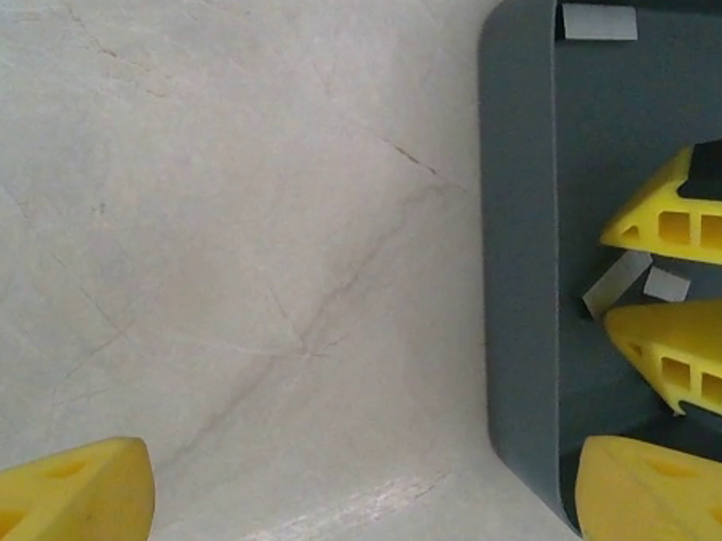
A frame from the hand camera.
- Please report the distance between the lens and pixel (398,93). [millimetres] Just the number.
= 192
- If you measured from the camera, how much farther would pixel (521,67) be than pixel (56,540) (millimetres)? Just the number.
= 113
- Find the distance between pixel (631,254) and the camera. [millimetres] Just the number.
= 242
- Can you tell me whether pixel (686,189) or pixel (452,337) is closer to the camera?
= pixel (686,189)
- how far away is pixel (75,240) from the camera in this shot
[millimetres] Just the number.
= 157
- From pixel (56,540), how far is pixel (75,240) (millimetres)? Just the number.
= 104
